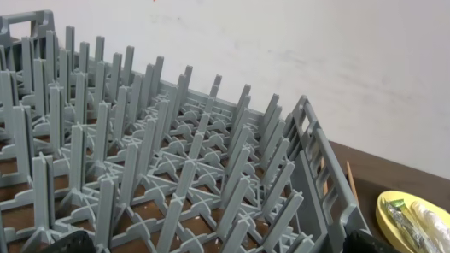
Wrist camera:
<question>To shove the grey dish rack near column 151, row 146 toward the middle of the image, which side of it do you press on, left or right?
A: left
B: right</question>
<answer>A</answer>
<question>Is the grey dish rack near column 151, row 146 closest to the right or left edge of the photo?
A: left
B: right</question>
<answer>A</answer>
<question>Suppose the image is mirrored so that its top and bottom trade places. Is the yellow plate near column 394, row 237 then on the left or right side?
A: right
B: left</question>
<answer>A</answer>
